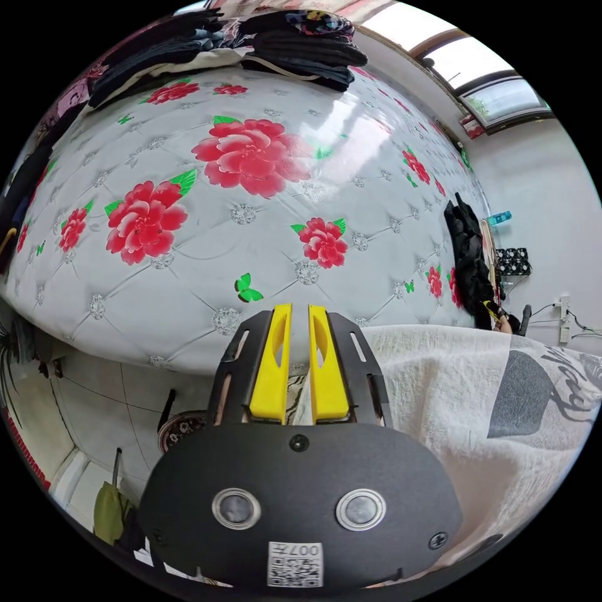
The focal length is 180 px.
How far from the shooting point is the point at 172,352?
0.16 meters

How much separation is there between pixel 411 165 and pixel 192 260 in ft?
2.01

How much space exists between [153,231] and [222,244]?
0.10m

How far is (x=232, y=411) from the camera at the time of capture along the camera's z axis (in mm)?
57

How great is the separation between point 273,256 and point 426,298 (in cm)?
32.5

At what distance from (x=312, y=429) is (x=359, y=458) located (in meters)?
0.02

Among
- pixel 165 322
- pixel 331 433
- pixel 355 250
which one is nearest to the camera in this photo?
pixel 331 433

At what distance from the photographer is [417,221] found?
33.7 cm

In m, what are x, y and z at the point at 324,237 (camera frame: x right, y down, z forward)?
(0.029, -0.095, 0.239)

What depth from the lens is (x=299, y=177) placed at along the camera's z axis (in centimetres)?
23.0

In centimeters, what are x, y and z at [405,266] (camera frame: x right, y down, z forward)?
(19.6, -7.4, 30.3)

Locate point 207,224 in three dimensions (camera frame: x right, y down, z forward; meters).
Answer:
(-0.119, -0.097, 0.183)

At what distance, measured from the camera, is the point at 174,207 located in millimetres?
167

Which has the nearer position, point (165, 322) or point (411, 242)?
point (165, 322)

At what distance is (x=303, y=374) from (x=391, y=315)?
17.5cm

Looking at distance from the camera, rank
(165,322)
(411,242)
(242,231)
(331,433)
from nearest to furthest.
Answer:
(331,433) < (165,322) < (242,231) < (411,242)

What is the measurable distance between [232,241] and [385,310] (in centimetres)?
25.0

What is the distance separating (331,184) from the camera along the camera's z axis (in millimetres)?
250

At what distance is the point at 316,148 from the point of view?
0.24 metres

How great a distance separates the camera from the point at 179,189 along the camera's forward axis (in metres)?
0.17

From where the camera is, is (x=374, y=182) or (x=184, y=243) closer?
(x=184, y=243)

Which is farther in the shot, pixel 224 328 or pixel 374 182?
pixel 374 182

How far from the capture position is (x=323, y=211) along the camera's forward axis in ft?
0.79
